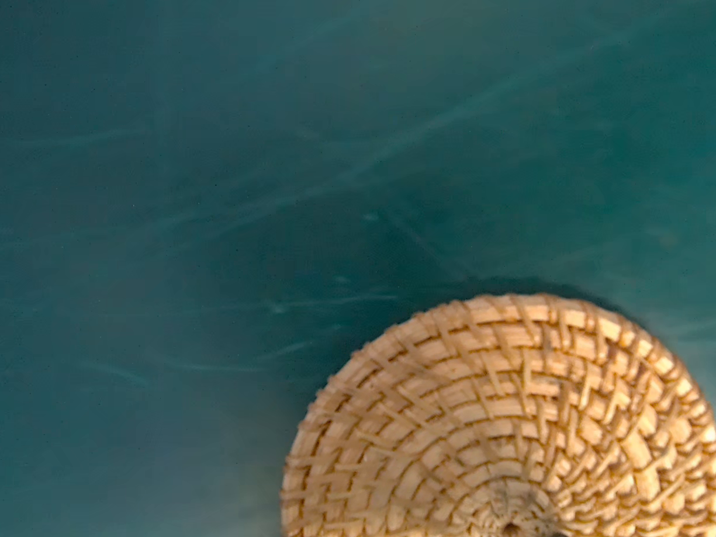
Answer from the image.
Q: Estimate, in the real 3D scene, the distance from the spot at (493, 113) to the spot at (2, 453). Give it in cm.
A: approximately 13 centimetres
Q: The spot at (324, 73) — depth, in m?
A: approximately 0.08 metres
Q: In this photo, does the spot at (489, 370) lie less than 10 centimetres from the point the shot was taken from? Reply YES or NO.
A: YES
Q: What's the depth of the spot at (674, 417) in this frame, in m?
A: approximately 0.08 metres
